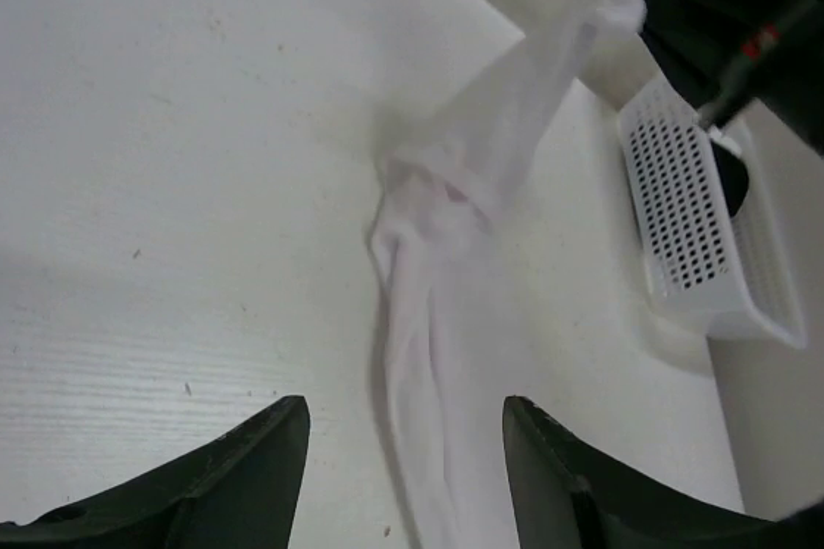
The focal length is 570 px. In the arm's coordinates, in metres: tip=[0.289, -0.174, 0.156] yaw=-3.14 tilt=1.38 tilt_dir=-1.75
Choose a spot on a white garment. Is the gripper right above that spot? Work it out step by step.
White garment: at (456, 345)
Where the gripper would land: (175, 484)
Gap right in the picture ≈ 0.171 m
Gap up in the picture ≈ 0.117 m
Picture right, in the arm's axes = (cos(yaw), sin(yaw)) = (cos(-3.14), sin(-3.14)) = (-1.000, -0.002)
Picture up, in the arm's axes = (-sin(yaw), cos(yaw)) = (0.002, -1.000)
Move = gap right * picture right + gap up * picture up = 0.171 * (-1.000, -0.002) + 0.117 * (0.002, -1.000) = (-0.171, -0.117) m
Target = tip + move = (0.289, -0.174) + (-0.171, -0.117) = (0.118, -0.291) m
Length of the move = sqrt((-0.171)^2 + (-0.117)^2) = 0.207 m
Lined up (within 0.02 m)? 0.207 >= 0.02, so no
